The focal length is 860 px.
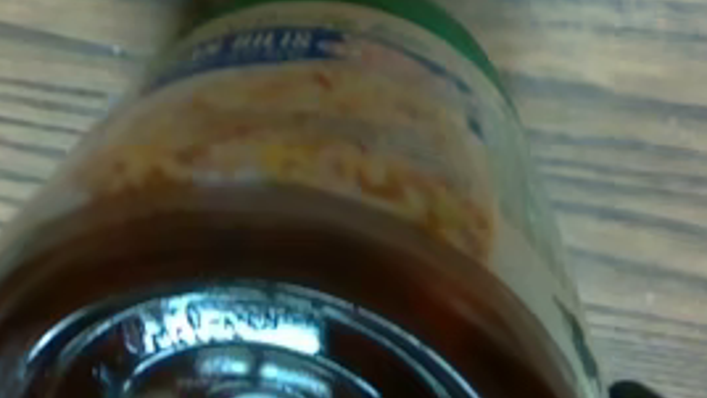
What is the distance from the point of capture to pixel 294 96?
0.092 meters

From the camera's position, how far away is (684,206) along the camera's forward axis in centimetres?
15.6

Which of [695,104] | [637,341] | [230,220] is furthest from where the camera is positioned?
[637,341]

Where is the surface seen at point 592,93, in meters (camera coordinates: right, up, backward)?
(0.040, 0.018, -0.148)

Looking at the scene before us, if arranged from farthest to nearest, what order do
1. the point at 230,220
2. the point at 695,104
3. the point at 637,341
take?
the point at 637,341 > the point at 695,104 > the point at 230,220

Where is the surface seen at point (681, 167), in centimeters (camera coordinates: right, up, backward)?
(5.6, 0.6, -15.3)

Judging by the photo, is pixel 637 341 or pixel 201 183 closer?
pixel 201 183

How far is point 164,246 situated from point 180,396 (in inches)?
0.67

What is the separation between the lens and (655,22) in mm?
142

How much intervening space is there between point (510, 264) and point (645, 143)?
0.079 m

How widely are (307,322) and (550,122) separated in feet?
0.286

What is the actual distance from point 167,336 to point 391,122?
0.032 m

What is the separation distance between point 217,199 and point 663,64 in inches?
3.78

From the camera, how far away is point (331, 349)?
0.077 m

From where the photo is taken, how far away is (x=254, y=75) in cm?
9.6

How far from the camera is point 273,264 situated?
2.90 inches

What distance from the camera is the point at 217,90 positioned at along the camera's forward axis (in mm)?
93

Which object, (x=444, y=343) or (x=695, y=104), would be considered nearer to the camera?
(x=444, y=343)

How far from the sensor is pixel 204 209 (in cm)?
7.5

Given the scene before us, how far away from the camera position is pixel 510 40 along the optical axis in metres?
0.144

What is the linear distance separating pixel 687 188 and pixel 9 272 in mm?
118

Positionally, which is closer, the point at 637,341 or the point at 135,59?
the point at 135,59

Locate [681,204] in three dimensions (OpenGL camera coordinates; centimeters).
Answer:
(5.7, 0.0, -15.6)
